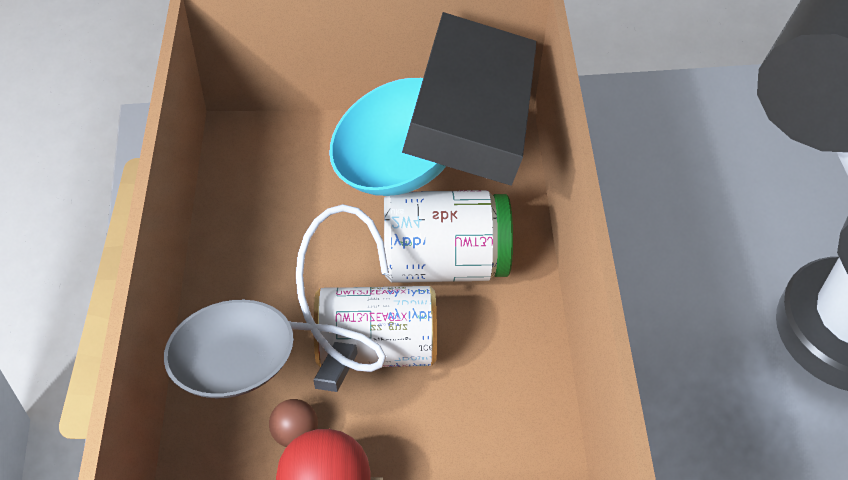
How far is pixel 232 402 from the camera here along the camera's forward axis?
91.8 cm

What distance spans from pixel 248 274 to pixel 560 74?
0.370 meters

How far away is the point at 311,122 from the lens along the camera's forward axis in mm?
1143

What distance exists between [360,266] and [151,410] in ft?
0.853

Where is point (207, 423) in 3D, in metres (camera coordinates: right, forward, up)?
(-0.195, 0.904, -0.166)

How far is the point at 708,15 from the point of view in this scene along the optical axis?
7.920ft

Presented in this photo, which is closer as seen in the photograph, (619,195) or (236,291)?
(236,291)

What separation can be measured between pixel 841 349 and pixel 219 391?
566mm

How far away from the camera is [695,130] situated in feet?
3.781

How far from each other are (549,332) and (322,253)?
9.62 inches

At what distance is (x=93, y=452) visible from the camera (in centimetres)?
70.3

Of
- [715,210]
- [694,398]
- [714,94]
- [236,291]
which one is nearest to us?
[694,398]

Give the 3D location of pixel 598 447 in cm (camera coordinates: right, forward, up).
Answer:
(14.6, 83.7, -17.3)

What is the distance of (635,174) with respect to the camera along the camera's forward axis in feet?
3.635

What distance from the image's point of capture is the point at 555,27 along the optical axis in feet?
3.327

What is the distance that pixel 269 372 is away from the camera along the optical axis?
80.0 cm

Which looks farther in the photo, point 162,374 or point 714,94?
point 714,94

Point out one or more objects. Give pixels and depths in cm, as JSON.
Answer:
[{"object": "bowl", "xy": [380, 142], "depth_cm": 102.0}]
